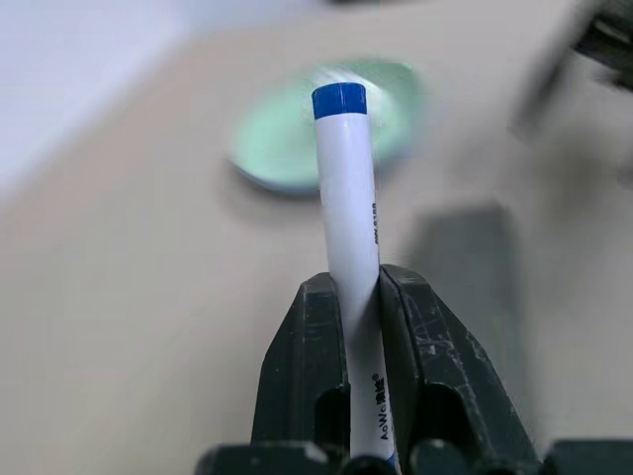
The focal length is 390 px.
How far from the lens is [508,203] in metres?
0.27

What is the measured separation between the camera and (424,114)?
0.35 m

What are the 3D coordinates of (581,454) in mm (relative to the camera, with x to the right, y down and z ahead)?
(34, 27, 49)

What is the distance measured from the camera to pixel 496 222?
25.8cm

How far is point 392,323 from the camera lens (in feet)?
0.26

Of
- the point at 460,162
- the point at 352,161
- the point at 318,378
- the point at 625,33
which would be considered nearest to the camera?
the point at 318,378

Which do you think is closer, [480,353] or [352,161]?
[480,353]

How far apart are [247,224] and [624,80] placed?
10.69 inches

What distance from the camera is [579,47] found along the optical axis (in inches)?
8.53

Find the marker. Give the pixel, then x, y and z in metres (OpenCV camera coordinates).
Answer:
(348, 227), at (0.008, -0.003, 0.094)

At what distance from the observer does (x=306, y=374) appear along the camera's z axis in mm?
63

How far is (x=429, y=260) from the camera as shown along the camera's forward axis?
252 millimetres

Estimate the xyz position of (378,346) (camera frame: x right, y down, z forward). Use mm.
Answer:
(15, 26, 95)

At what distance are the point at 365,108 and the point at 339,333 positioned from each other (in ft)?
0.18

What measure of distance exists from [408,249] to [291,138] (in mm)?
185

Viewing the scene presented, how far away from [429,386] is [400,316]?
0.054ft

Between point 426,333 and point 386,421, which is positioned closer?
point 426,333

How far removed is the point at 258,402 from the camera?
0.06 metres
